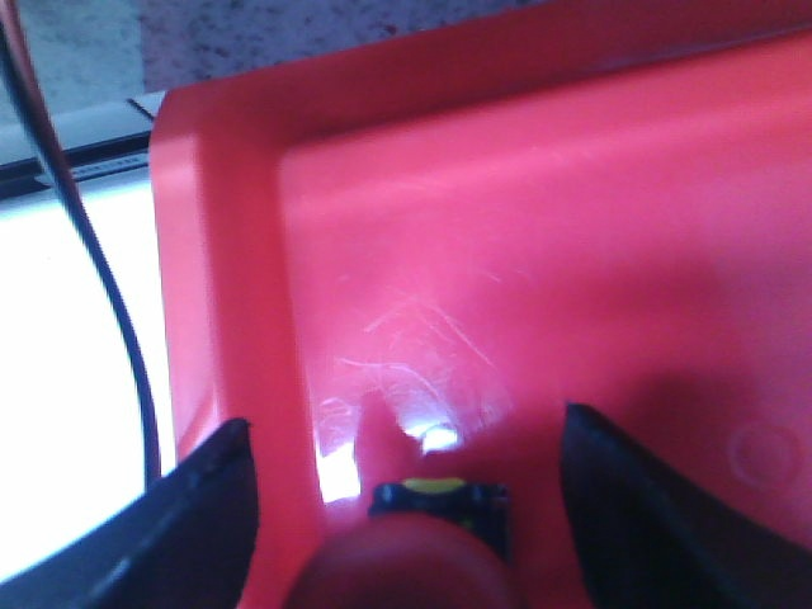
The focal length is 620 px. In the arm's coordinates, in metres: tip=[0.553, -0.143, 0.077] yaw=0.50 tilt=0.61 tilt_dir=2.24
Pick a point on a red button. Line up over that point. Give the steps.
Red button: pixel (404, 563)
Where the gripper would land: (439, 455)
Error right in the image ≈ -0.006 m
Error up in the image ≈ -0.021 m
Image right, in the arm's axes = (cos(yaw), sin(yaw)) = (cos(0.50), sin(0.50)) = (0.878, 0.479)
Image up, in the arm's axes = (-sin(yaw), cos(yaw)) = (-0.479, 0.878)
Move = error right × image right + error up × image up = -0.006 × (0.878, 0.479) + (-0.021) × (-0.479, 0.878) = (0.005, -0.021) m
Goal = tip + move = (0.553, -0.143) + (0.005, -0.021) = (0.558, -0.164) m
Length of the move = √(0.005² + (-0.021)²) = 0.022 m
Already lined up (within 0.02 m)? 0.022 ≥ 0.02, so no
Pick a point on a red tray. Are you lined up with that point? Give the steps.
Red tray: pixel (533, 229)
Where the gripper would land: (439, 455)
Error right in the image ≈ 0.028 m
Error up in the image ≈ 0.060 m
Image right, in the arm's axes = (cos(yaw), sin(yaw)) = (cos(0.50), sin(0.50)) = (0.878, 0.479)
Image up, in the arm's axes = (-sin(yaw), cos(yaw)) = (-0.479, 0.878)
Move = error right × image right + error up × image up = 0.028 × (0.878, 0.479) + 0.060 × (-0.479, 0.878) = (-0.004, 0.066) m
Goal = tip + move = (0.553, -0.143) + (-0.004, 0.066) = (0.549, -0.077) m
Length of the move = √((-0.004)² + 0.066²) = 0.066 m
Lined up (within 0.02 m)? 0.066 ≥ 0.02, so no
